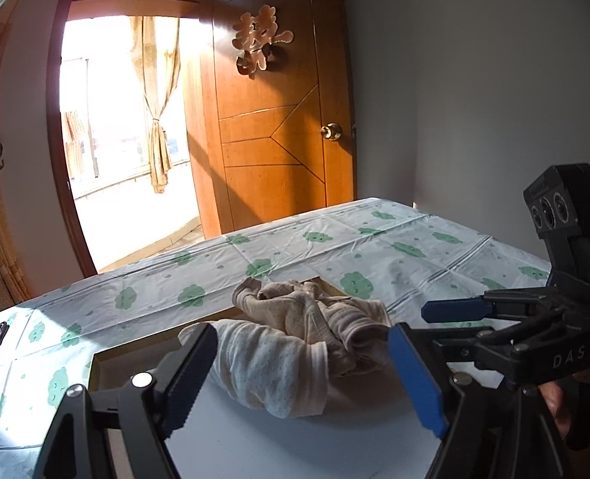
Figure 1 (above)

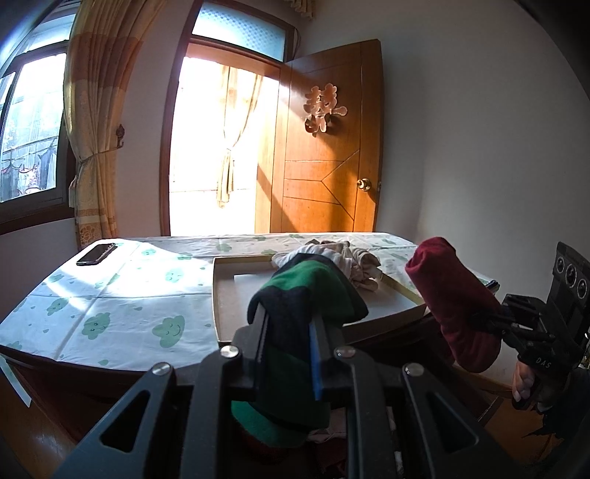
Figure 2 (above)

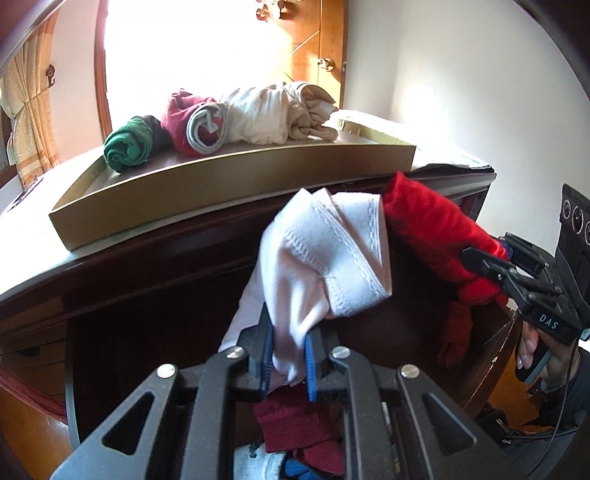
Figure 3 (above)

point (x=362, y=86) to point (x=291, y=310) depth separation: 69.3 cm
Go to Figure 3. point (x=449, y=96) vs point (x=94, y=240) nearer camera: point (x=94, y=240)
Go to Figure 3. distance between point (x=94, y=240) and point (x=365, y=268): 14.2 cm
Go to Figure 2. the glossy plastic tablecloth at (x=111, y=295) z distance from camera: 28.8 cm
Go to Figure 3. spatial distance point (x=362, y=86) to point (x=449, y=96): 40.2 cm
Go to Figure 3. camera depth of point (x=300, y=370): 9.3 cm
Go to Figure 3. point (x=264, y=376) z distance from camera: 7.1 cm
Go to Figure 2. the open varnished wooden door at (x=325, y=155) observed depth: 116.7 cm
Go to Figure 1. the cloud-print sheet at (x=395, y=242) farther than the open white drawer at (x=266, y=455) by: 31.5 cm
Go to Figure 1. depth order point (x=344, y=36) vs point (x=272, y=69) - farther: point (x=272, y=69)
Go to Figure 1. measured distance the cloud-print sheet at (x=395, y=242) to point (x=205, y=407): 40.6 cm
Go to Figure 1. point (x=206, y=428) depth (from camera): 16.6 cm
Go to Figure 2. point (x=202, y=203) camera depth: 275.7 cm
